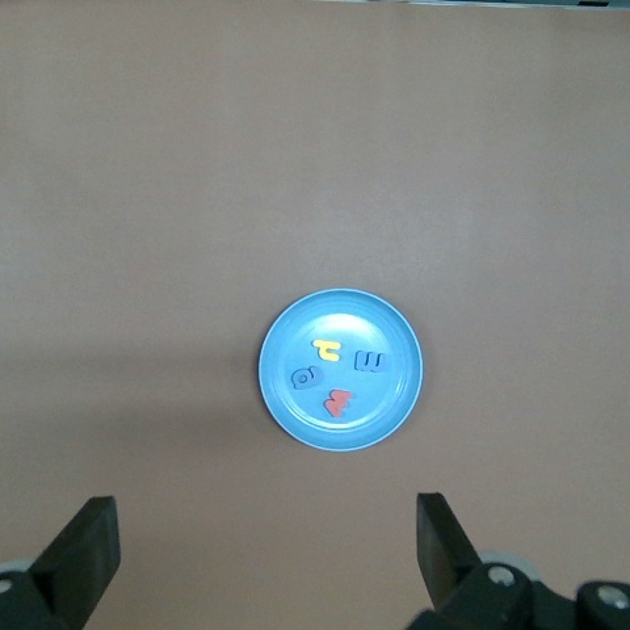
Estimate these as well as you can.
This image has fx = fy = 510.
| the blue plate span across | 196 millimetres. |
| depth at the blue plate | 626 millimetres. |
